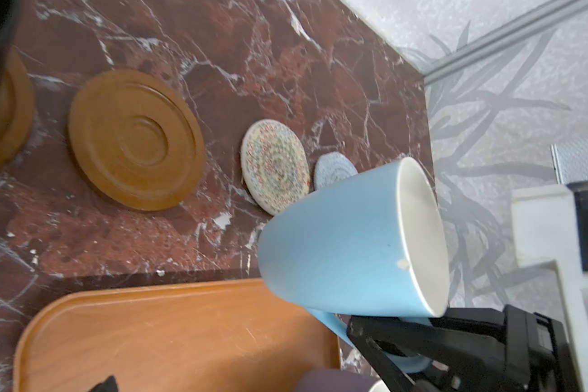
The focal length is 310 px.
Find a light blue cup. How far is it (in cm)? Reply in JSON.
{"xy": [352, 254], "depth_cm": 15.6}
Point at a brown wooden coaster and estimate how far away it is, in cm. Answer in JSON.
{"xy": [138, 149], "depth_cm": 25.0}
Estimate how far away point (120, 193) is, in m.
0.23
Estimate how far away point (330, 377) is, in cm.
30.9
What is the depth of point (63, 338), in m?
0.20
